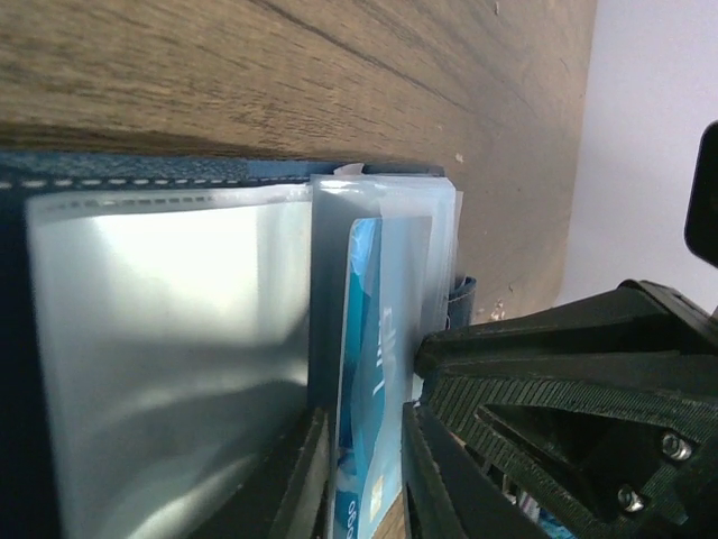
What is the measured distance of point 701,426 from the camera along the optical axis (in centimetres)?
10.5

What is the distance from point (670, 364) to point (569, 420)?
0.04 metres

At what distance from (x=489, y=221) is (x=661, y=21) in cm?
52.4

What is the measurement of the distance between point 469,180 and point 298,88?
4.75 inches

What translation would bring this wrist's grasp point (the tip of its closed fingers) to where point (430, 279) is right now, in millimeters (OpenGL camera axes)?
(19, 33, -35)

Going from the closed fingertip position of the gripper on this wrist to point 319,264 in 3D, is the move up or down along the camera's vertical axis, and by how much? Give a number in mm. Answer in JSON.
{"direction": "up", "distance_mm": 36}

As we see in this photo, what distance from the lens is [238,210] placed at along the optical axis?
6.8 cm

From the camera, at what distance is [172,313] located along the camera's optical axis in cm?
6.0

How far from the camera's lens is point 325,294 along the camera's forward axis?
0.09 meters

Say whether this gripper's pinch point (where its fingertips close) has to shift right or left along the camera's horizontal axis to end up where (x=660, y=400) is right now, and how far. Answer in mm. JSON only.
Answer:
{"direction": "right", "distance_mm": 71}

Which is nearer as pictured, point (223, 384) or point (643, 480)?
point (223, 384)

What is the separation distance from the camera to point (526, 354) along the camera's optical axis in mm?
134

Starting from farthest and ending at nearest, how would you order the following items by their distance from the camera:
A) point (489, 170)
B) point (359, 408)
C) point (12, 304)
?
point (489, 170), point (359, 408), point (12, 304)

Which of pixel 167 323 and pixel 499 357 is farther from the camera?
pixel 499 357

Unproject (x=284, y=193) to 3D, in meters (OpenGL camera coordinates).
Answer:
(-0.014, 0.014, -0.076)

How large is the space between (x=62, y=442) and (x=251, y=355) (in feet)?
0.10

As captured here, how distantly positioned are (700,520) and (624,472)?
19 mm

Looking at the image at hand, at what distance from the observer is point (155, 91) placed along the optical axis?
63 mm

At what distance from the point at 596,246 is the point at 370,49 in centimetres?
61.4

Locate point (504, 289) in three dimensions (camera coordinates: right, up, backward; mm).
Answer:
(92, -10, -288)

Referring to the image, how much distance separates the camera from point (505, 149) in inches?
9.55

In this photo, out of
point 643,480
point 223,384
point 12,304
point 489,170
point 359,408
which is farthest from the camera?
point 489,170

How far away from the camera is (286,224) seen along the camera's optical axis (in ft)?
0.25

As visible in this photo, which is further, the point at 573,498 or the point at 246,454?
the point at 573,498

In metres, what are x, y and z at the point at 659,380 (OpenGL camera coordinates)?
(0.074, -0.027, -0.108)

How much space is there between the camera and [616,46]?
1.874ft

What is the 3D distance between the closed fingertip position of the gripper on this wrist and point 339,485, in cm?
1.6
